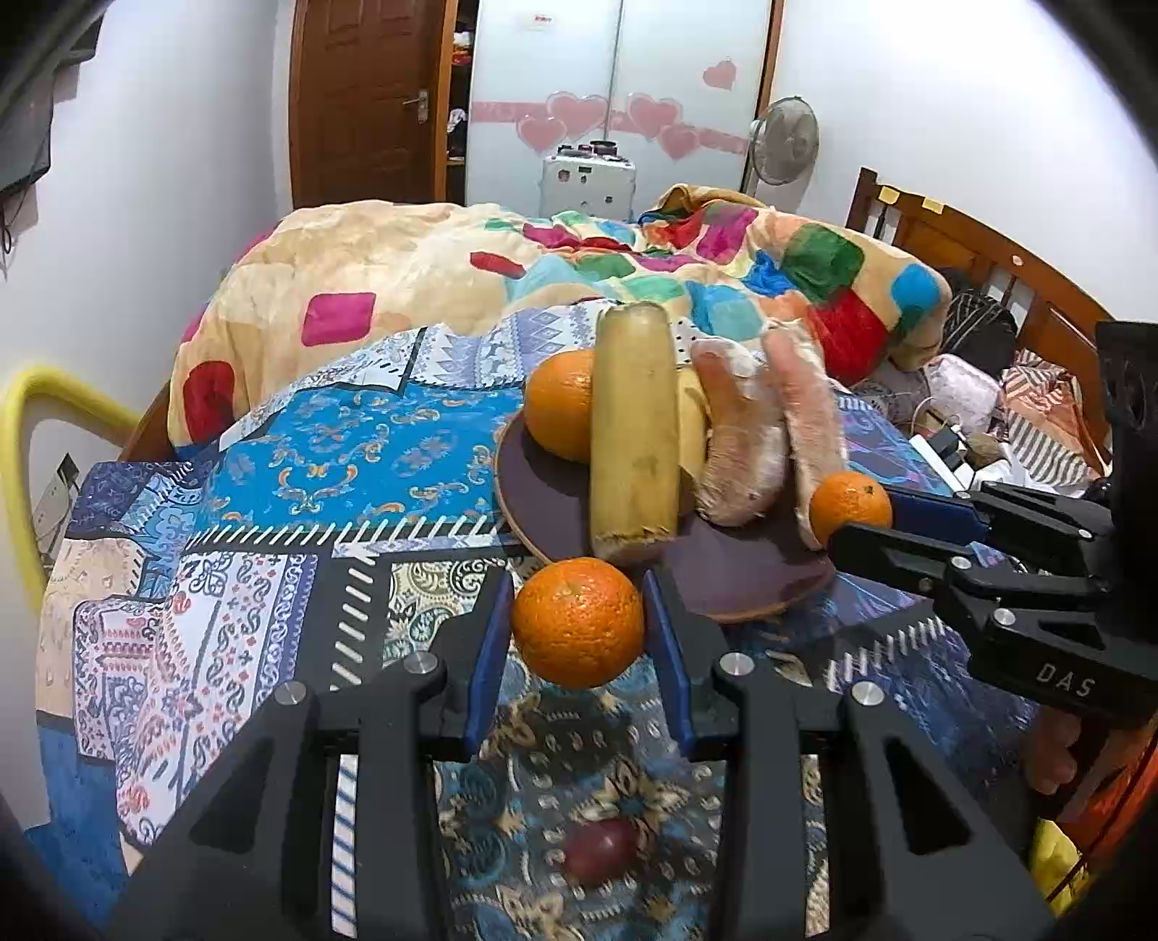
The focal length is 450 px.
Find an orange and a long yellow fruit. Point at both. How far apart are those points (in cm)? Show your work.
Orange: pixel (577, 615), depth ≈ 10.4 cm
Long yellow fruit: pixel (633, 377), depth ≈ 17.6 cm
Offset in the image plane ≈ 7.5 cm
Depth offset = 17.6 − 10.4 = 7.2 cm
Distance = √(offset in the image plane² + depth offset²) = √(7.5² + 7.2²) = 10.4 cm
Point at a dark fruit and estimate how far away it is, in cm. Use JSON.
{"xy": [601, 841], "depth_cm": 9.8}
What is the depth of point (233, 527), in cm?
19.0
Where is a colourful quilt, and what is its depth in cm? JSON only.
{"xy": [339, 279], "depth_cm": 48.1}
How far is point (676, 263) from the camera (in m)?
0.680
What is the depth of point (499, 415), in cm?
27.4
